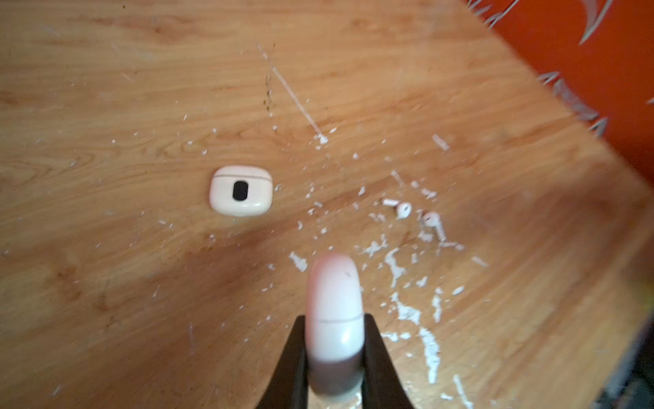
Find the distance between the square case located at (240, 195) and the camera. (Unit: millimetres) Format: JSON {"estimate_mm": 201}
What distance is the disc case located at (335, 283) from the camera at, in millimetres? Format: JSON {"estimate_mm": 80}
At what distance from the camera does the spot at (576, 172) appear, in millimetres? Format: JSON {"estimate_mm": 380}
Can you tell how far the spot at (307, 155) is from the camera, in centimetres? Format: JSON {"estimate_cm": 26.5}
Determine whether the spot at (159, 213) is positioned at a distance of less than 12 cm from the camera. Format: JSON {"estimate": false}
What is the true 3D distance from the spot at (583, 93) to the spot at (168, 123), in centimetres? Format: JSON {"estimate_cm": 78.7}
